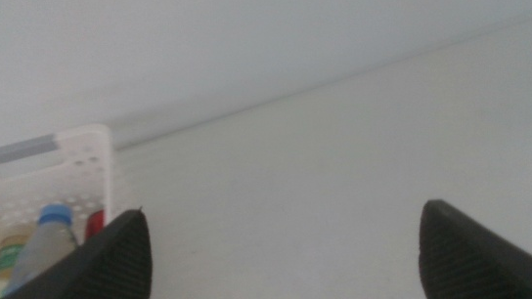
- The gripper needs to line up with the dustbin at (x=87, y=158); what side-to-side move does that take, in cm? Just the number. Use signs: + is right.
= -20.0
- From the wrist cam's point of view, where is the blue-capped bottle at (x=49, y=234) relative to the gripper's aim, horizontally and vertically, in cm? Just the number. Count right and down as positive.
= (-22.5, 19.5)
- Give the straight-line distance between the grey handle bar at (x=19, y=150) and the tool tip. Measure in cm. Just the number.
= 42.1
